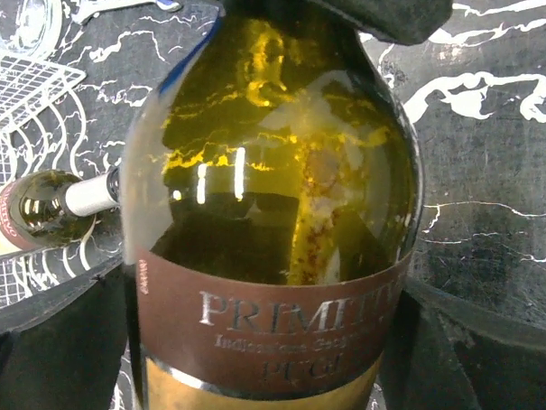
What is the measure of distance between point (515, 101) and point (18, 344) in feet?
0.713

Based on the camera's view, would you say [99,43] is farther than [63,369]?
Yes

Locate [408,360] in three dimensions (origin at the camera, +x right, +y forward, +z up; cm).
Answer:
(3.6, 10.3, -4.1)

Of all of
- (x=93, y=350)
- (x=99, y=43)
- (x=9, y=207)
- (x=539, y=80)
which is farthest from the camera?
(x=99, y=43)

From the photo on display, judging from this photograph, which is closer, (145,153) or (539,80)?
(145,153)

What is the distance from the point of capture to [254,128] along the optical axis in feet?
0.239

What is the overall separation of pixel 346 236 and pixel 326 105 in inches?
1.00

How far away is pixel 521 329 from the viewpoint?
0.080m

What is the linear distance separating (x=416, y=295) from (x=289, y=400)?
4.3 cm

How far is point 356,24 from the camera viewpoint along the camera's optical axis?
0.258 feet

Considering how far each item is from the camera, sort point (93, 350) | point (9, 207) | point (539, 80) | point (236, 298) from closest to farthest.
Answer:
point (236, 298), point (93, 350), point (539, 80), point (9, 207)

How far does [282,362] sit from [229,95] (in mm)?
54

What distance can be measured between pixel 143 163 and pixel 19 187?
0.323 metres

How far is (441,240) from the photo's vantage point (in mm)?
210

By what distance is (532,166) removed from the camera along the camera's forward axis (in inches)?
7.40

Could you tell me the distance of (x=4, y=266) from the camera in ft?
1.664

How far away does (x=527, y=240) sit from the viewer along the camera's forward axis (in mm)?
189

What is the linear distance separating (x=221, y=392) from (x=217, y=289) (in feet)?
0.078

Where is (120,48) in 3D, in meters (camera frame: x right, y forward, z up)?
(-0.145, 0.364, 0.148)

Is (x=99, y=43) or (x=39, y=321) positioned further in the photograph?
(x=99, y=43)

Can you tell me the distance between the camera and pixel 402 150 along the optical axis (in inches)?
3.33

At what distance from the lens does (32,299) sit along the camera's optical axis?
0.304ft

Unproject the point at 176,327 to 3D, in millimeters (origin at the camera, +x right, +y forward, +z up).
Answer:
(-20, 79, -25)
